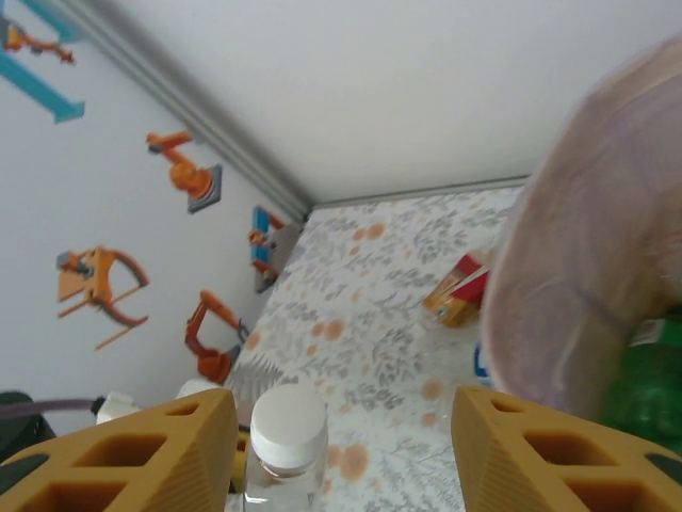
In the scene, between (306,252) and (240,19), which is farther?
(306,252)

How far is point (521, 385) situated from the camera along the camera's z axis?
0.649ft

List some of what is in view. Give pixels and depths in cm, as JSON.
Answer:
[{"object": "white-capped bottle", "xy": [286, 432], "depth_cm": 21.6}]

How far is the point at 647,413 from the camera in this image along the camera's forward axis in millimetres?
258

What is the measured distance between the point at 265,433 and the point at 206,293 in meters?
0.710

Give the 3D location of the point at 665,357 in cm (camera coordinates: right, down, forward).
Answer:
(21.8, 6.9, 28.0)

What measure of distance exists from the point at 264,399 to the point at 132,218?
66.9cm

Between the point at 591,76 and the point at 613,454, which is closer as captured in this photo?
the point at 613,454

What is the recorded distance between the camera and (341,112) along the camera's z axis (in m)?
0.741

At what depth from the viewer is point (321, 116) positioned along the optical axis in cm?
77.2

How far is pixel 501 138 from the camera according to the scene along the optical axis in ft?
2.097

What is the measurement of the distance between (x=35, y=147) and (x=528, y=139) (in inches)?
30.54

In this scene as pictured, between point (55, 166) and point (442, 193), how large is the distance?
0.657 m

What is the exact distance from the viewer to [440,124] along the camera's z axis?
666 millimetres

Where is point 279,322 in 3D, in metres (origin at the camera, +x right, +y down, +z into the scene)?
(-0.123, 0.133, 0.826)

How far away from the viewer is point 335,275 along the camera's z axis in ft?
2.618

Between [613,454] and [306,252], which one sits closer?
[613,454]

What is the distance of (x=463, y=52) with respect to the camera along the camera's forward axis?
1.778 feet
